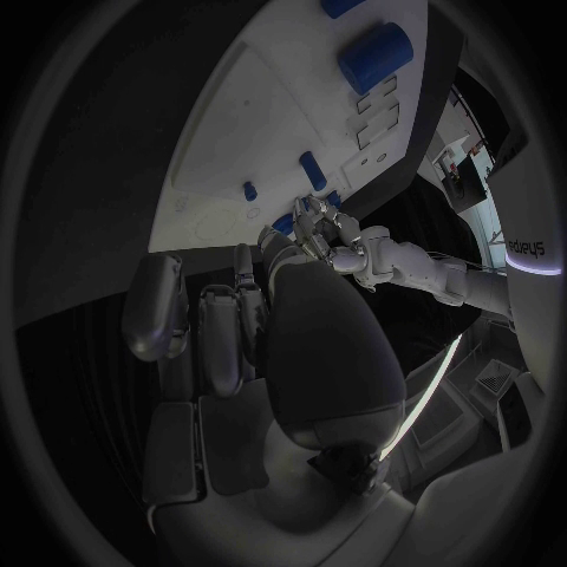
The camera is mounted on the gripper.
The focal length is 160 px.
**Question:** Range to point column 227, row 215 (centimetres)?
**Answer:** Roughly 21.2cm

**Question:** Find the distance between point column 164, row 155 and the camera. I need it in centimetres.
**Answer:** Roughly 9.9cm

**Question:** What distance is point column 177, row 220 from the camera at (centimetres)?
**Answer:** Roughly 16.2cm

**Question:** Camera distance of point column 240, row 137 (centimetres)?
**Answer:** Roughly 10.6cm

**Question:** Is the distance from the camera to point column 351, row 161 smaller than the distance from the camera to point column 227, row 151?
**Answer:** No

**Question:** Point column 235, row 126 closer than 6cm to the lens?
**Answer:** No

